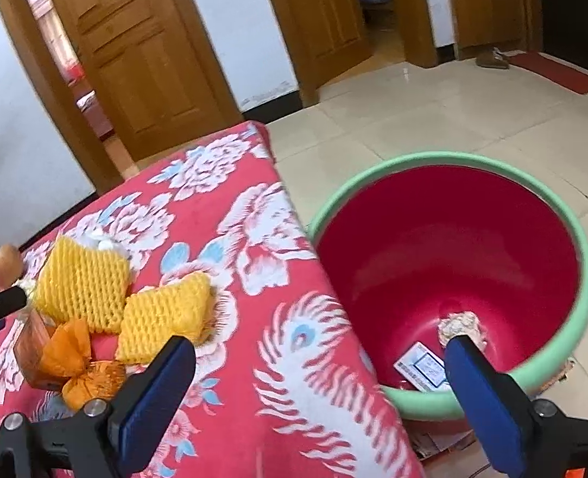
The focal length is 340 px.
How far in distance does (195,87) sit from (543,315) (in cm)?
201.7

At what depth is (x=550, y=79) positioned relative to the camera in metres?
1.43

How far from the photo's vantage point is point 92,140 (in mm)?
1695

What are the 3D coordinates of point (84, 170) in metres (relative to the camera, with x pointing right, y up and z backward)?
(-1.241, 0.405, -1.662)

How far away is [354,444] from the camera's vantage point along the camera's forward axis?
0.14 metres

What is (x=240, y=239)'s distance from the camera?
279 millimetres

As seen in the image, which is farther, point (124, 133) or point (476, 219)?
point (124, 133)

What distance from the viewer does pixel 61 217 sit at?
176.1 cm

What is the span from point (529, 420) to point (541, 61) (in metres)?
2.68

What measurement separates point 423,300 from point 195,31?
169.8cm

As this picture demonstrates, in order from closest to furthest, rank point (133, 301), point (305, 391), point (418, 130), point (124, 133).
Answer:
point (305, 391) < point (133, 301) < point (418, 130) < point (124, 133)

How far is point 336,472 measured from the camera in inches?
5.17

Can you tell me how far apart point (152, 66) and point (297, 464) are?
2130 millimetres

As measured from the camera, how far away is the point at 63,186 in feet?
5.44

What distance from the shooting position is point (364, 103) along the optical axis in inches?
66.79

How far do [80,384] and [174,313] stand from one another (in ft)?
0.30

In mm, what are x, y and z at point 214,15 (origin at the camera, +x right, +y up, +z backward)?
(-427, 1136, -1390)

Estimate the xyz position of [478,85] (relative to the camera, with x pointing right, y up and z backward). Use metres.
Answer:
(1.035, 0.895, -1.550)

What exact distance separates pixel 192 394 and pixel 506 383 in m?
0.18

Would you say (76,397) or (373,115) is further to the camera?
(373,115)

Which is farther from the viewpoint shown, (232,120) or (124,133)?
(124,133)

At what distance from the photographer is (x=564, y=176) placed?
891mm

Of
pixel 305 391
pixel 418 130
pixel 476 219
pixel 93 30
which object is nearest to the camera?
pixel 305 391
